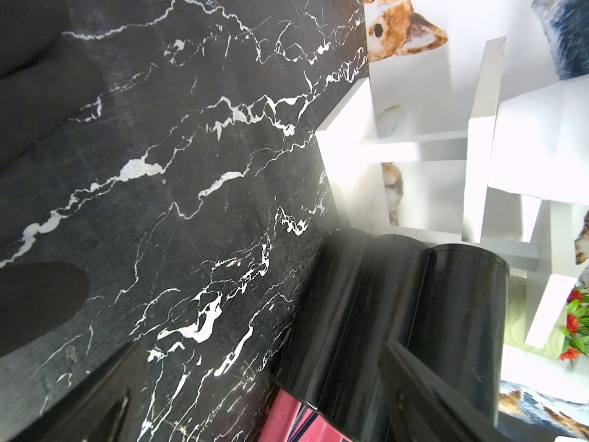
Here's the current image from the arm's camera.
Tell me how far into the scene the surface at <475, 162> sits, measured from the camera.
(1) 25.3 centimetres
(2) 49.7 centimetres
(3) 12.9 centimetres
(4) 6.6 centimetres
1
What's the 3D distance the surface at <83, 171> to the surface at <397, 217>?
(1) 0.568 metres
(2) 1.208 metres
1
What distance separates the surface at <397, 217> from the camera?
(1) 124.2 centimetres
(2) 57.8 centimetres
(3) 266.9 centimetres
2
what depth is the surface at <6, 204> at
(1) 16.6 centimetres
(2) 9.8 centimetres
2
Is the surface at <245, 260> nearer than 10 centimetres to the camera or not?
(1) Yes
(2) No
2
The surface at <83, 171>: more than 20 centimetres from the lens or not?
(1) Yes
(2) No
2
